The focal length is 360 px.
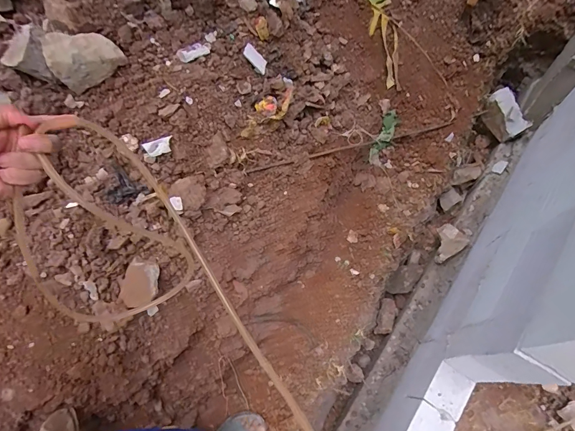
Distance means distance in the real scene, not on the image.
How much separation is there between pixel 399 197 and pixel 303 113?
0.55 meters

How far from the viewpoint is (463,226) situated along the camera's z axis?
1.65m

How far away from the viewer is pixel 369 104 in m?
1.40

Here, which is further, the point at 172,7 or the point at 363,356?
the point at 363,356

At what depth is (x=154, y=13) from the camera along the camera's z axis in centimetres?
104.0

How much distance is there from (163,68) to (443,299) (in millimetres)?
1318

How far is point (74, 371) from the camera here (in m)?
0.85

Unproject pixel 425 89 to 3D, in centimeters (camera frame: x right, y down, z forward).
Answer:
(57.4, -52.6, 150.0)

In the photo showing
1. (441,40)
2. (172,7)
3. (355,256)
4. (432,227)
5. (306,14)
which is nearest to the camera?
(172,7)

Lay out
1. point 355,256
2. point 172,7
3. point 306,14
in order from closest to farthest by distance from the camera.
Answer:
point 172,7, point 306,14, point 355,256

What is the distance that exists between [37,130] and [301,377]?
107.2 cm

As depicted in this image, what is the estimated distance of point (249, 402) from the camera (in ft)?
3.84

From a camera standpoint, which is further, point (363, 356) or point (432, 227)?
point (432, 227)

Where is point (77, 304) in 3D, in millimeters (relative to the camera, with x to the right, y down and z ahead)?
(-509, 217, 872)

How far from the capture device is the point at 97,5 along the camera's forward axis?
42.49 inches

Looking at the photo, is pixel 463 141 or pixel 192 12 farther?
pixel 463 141

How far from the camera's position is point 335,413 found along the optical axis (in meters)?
1.49

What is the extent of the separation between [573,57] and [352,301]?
1.27 m

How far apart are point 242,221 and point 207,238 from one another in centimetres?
11.4

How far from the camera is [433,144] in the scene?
1.50 meters

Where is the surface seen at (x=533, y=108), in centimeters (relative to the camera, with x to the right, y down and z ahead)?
(114.3, -49.9, 167.1)

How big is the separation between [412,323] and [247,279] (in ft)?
2.64

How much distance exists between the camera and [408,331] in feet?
4.85
